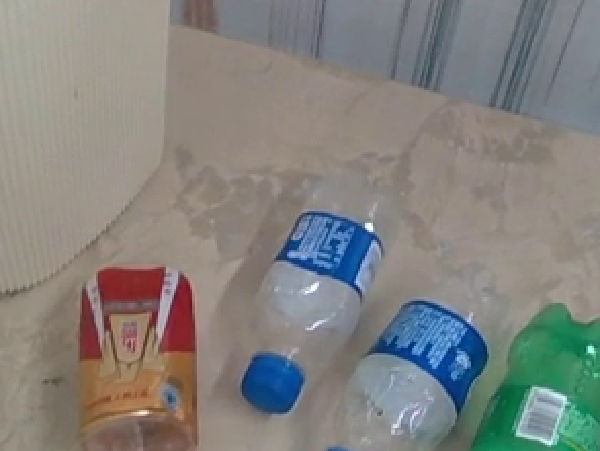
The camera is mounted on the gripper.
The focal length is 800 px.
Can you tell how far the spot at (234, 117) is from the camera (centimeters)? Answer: Around 61.5 cm.
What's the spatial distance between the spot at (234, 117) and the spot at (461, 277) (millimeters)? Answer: Around 251 mm.
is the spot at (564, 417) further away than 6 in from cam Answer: Yes.
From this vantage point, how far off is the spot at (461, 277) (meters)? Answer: Around 0.436 m.
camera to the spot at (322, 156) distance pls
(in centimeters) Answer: Around 59.2 cm.
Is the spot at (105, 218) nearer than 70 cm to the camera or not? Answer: Yes.
